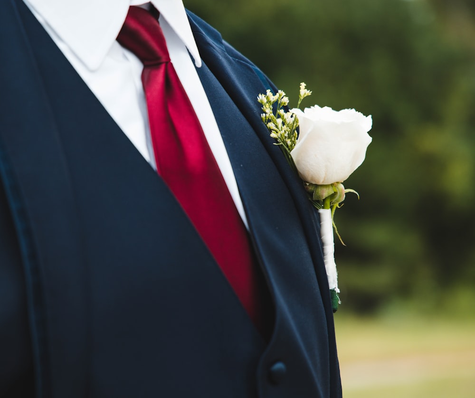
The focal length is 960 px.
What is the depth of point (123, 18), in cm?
62.4
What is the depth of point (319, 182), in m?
0.702
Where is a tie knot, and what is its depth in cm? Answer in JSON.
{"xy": [144, 37], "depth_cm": 63.9}
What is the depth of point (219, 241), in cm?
62.4
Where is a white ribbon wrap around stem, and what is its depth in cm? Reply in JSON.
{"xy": [328, 247], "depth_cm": 71.8}
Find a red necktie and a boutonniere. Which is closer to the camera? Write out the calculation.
Red necktie: pixel (191, 161), depth ≈ 62.4 cm
Boutonniere: pixel (320, 157), depth ≈ 69.0 cm
Comparison: 62.4 < 69.0
Closer to the camera: red necktie
